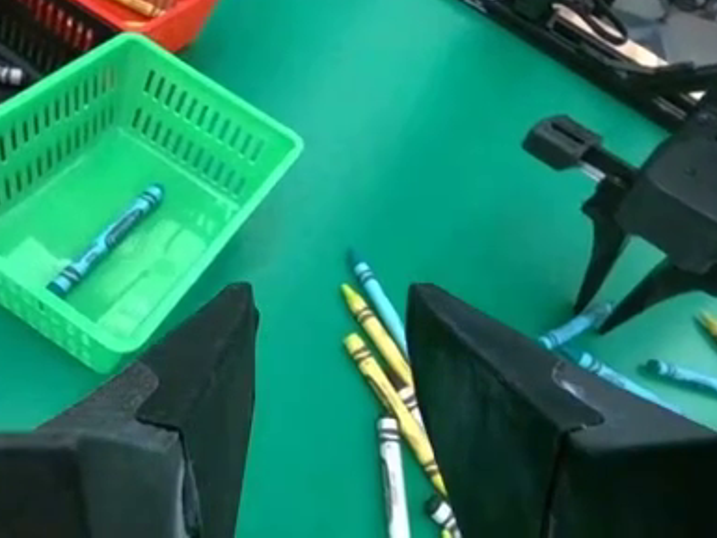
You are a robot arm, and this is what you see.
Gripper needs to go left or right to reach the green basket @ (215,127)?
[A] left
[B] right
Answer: A
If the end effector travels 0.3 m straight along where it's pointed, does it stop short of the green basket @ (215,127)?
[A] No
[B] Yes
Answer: A
